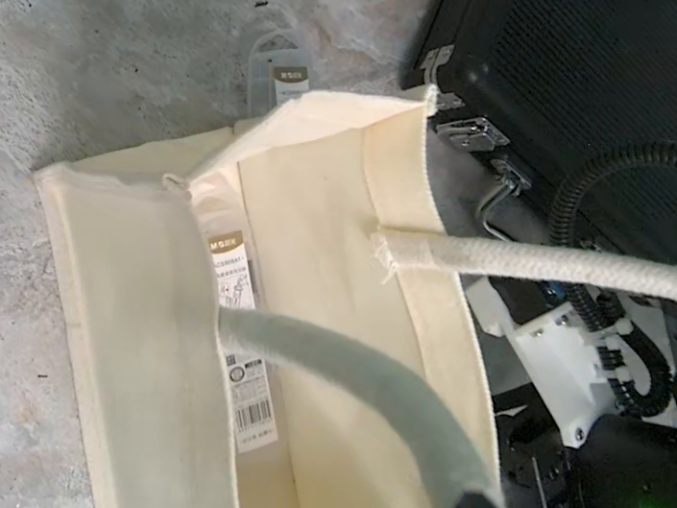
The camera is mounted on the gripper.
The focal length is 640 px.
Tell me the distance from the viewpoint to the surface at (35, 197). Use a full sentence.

The surface at (35, 197) has a depth from the camera of 12.2 inches.

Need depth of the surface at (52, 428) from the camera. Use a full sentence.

The camera sees the surface at (52, 428) at a depth of 12.8 inches.

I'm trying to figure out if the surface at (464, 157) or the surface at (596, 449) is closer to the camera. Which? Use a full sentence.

Looking at the surface at (464, 157) and the surface at (596, 449), the camera sits closer to the surface at (596, 449).

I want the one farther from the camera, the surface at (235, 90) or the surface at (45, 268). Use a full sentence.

Looking at the surface at (235, 90) and the surface at (45, 268), the one further back is the surface at (235, 90).

